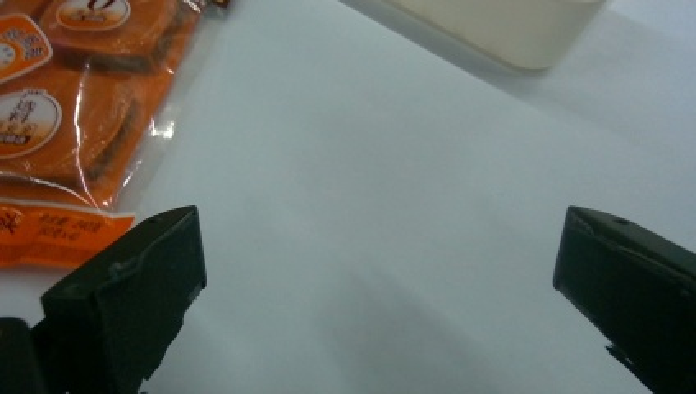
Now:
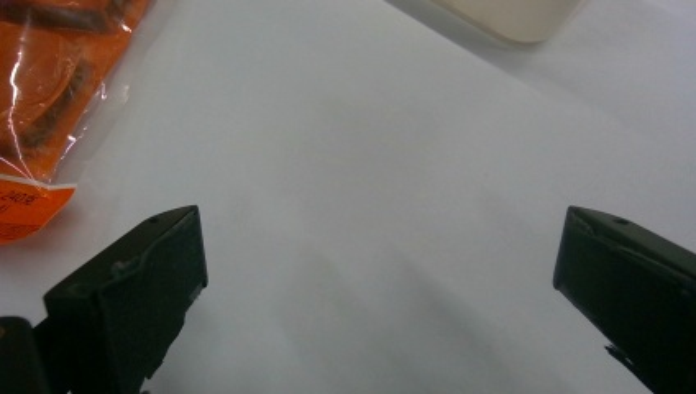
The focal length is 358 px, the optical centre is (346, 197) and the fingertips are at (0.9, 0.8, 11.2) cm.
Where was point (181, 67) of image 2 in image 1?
[218, 103]
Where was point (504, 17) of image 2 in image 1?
[512, 47]
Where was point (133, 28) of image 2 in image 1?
[175, 69]
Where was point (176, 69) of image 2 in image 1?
[214, 105]
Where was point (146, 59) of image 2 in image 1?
[188, 97]
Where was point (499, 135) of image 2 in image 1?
[509, 154]
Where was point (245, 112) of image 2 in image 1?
[276, 142]
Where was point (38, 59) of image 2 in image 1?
[98, 102]
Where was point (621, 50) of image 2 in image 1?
[623, 73]
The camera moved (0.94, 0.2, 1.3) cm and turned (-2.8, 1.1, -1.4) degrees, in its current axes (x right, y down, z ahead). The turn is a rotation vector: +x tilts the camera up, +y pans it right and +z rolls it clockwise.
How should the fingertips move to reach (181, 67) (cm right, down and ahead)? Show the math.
In image 1: (218, 103)
Lens distortion: small
With the camera's turn undone = (218, 103) rotated by (2.8, -1.1, 1.4) degrees = (211, 80)
Disparity in x = 211 - 181 = 30 px
Pixels from centre = 211 - 346 = -135 px
Depth = (focal length · move right - pixels from centre · move ahead) / disparity = (358 · 0.94 - (-135) · 1.3) / 30 = (336.52 - (-175.5)) / 30 = 512.02 / 30 = 17.1 cm
Right of the camera = (x - centre x) · depth / focal length = (181 - 346) · 17.1 / 358 = -7.9 cm
Down from the camera = (y - centre y) · depth / focal length = (67 - 197) · 17.1 / 358 = -6.2 cm
From the fingertips = (right, down, depth) - fingertips = (-7.9, -6.2, 17.1) - (0.9, 0.8, 11.2) = (-8.8, -7.0, 5.9) cm
Would closing now pinch that exact spot? no
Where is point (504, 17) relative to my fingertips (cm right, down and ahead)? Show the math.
In image 1: (512, 47)
Lens distortion: small
With the camera's turn undone = (512, 47) rotated by (2.8, -1.1, 1.4) degrees = (511, 32)
Disparity in y = 32 - 17 = 15 px
Pixels from centre = 32 - 197 = -165 px
Depth = (focal length · move down - pixels from centre · move ahead) / disparity = (358 · 0.2 - (-165) · 1.3) / 15 = (71.6 - (-214.5)) / 15 = 286.1 / 15 = 19.1 cm
Right of the camera ≈ 8.5 cm
Down from the camera ≈ -9.8 cm
From the fingertips = (right, down, depth) - fingertips = (8.5, -9.8, 19.1) - (0.9, 0.8, 11.2) = (7.6, -10.6, 7.9) cm
Would closing now pinch that exact spot? no
